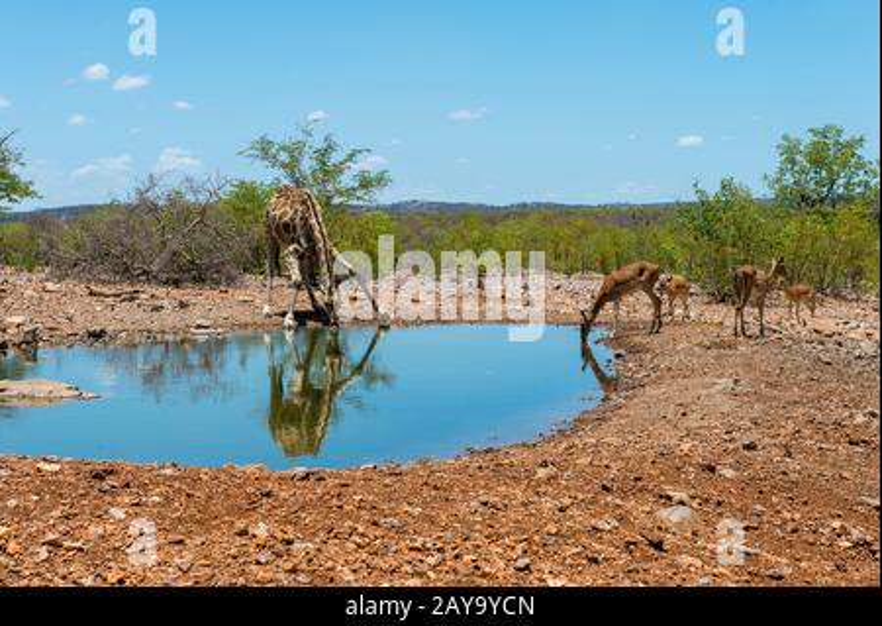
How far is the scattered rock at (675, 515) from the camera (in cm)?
494.1
